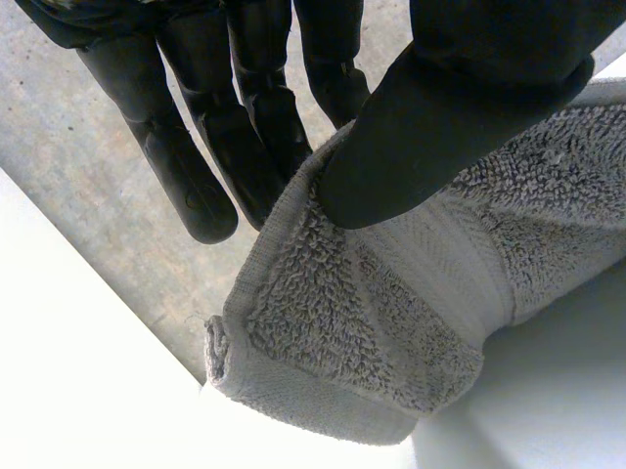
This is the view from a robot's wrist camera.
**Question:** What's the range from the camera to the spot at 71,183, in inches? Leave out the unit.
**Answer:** 24.7

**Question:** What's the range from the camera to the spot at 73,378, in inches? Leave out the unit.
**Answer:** 17.9

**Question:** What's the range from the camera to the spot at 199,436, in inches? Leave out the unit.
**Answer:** 20.7

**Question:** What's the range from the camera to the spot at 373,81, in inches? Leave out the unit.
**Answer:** 26.4

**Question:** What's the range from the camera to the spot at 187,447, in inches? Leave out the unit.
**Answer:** 20.4

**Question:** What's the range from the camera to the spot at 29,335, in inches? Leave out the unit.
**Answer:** 17.5

